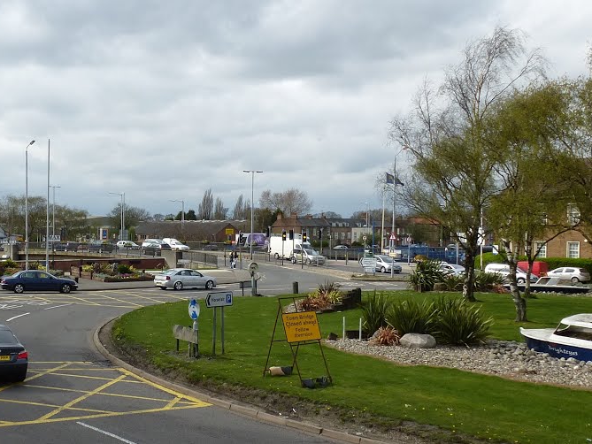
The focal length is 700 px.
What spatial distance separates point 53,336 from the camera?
76.4 ft

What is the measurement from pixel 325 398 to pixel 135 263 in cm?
4796

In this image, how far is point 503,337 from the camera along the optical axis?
22.0 m

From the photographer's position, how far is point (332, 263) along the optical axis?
8045 cm

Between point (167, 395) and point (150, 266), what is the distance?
47.6m

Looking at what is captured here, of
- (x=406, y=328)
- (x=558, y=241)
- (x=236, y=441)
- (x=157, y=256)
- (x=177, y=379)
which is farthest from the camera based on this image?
(x=157, y=256)

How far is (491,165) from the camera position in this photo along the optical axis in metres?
28.0

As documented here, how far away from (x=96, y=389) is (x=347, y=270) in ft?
172

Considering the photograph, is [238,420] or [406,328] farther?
[406,328]

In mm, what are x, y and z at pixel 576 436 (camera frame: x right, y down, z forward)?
(4444, 3413, 11465)

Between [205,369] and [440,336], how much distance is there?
23.4ft

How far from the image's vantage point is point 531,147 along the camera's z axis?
77.5ft

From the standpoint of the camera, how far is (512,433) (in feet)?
37.7

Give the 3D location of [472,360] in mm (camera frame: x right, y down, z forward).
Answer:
(4333, 3423, 17629)

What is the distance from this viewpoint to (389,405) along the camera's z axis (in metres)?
13.0

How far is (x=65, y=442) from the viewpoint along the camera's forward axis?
1065 centimetres

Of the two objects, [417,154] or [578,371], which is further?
[417,154]

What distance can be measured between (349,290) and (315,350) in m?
12.5

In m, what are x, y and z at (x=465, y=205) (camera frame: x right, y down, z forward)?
(7.17, -0.70, 30.39)

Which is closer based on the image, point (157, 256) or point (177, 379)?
point (177, 379)

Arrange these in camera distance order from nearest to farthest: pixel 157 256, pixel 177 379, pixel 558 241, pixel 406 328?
pixel 177 379 → pixel 406 328 → pixel 558 241 → pixel 157 256

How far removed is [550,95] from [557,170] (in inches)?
101

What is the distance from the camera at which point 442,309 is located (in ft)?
67.6
